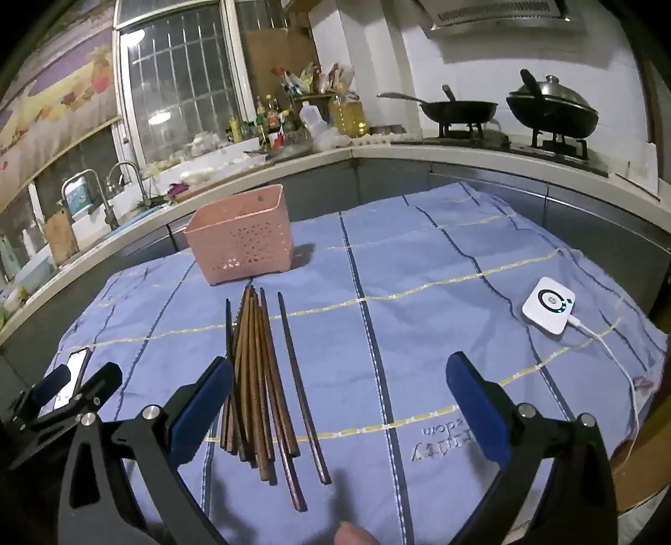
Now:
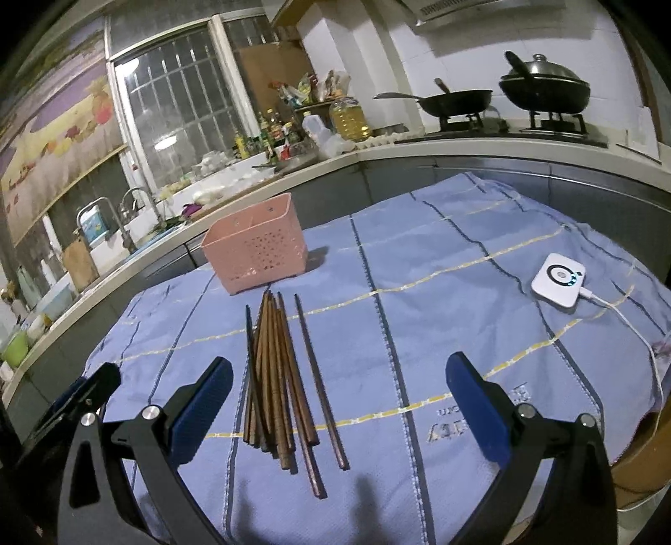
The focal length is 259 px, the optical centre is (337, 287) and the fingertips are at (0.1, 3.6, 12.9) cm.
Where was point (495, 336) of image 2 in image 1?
[485, 359]
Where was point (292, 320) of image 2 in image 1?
[274, 320]
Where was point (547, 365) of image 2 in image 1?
[532, 392]
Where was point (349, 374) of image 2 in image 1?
[333, 384]
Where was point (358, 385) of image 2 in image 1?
[342, 397]
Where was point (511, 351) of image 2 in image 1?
[499, 375]
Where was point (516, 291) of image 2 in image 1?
[506, 314]
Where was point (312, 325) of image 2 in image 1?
[295, 328]
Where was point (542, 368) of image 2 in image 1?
[528, 394]
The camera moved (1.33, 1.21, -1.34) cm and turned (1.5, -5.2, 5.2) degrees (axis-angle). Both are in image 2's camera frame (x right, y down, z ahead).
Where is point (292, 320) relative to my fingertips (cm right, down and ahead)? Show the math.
In image 1: (274, 320)
Lens distortion: small
With the camera's turn undone = (274, 320) rotated by (-1.5, 5.2, -5.2) degrees = (302, 331)
Parallax in y = 331 - 320 = 11 px
Pixels from centre = 331 - 287 = 44 px
Depth = (focal length × move down - pixels from centre × move ahead) / parallax = (259 × 1.21 - 44 × (-1.34)) / 11 = (313.39 - (-58.96)) / 11 = 372.35 / 11 = 33.9 cm
Right of the camera ≈ -6.1 cm
Down from the camera ≈ 4.4 cm
From the fingertips = (right, down, depth) - fingertips = (-6.1, 4.4, 33.9) - (0.1, 3.6, 12.9) = (-6.2, 0.8, 21.0) cm
Between the fingers? no
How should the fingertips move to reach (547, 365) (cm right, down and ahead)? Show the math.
In image 1: (532, 392)
Lens distortion: too large to triangulate
Depth by eye ≈ 15.9 cm
Right of the camera ≈ 17.9 cm
Down from the camera ≈ 6.7 cm
From the fingertips = (right, down, depth) - fingertips = (17.9, 6.7, 15.9) - (0.1, 3.6, 12.9) = (17.8, 3.1, 3.0) cm
Between the fingers? no
